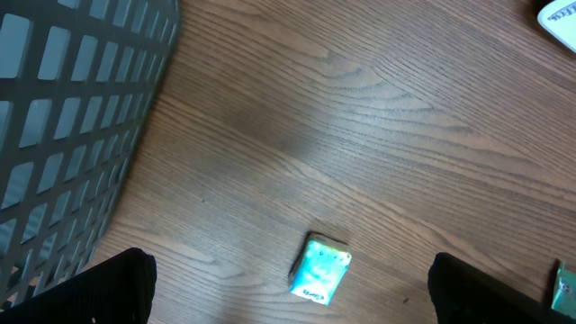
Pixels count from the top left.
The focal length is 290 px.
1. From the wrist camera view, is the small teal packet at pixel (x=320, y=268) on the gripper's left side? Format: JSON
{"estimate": false}
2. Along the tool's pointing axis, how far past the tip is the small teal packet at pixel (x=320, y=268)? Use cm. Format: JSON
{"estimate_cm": 17.9}
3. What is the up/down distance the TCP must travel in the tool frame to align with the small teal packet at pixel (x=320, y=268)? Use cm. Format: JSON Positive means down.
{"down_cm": 18.7}
